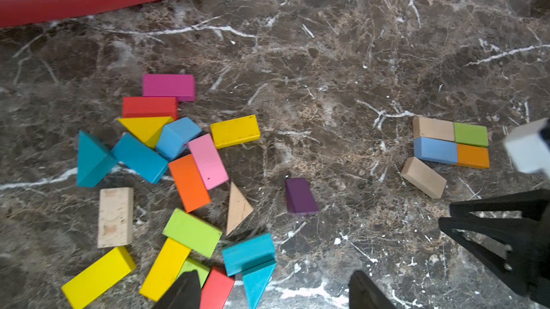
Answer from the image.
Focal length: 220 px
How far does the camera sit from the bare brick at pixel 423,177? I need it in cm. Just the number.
31.5
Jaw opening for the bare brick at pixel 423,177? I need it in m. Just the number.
0.034
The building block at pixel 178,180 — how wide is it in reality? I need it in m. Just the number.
0.030
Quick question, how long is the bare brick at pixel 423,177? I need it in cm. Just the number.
6.6
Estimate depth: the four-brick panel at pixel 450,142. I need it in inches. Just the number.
13.0
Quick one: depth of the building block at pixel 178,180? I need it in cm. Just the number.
26.1
